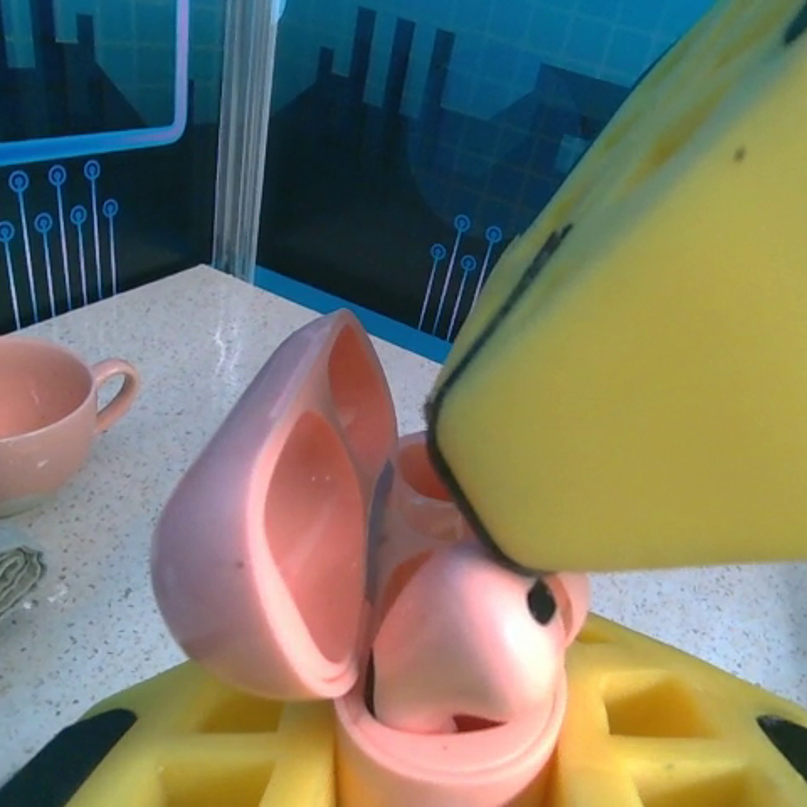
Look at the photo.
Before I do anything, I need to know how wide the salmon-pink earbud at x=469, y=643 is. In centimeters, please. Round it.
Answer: 2 cm
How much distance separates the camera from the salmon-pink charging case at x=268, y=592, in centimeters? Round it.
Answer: 5 cm
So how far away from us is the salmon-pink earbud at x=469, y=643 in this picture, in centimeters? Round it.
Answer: 5 cm
